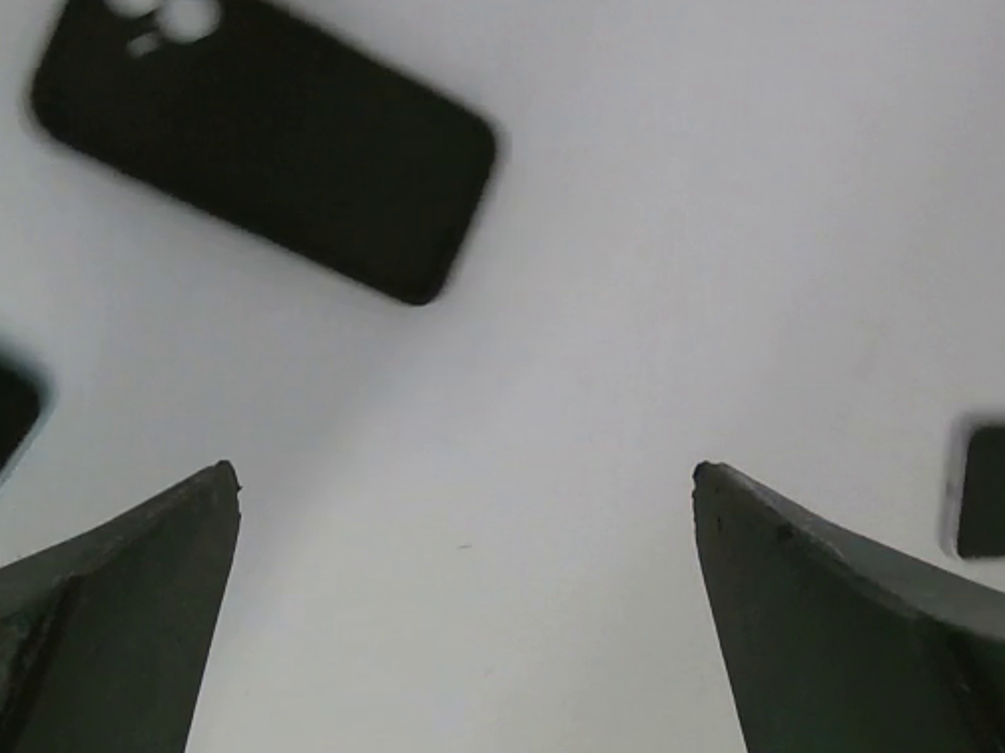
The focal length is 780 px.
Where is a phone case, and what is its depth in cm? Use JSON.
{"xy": [182, 78], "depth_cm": 25.9}
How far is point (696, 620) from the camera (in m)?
0.349
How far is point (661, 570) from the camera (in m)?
0.340
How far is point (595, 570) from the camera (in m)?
0.332
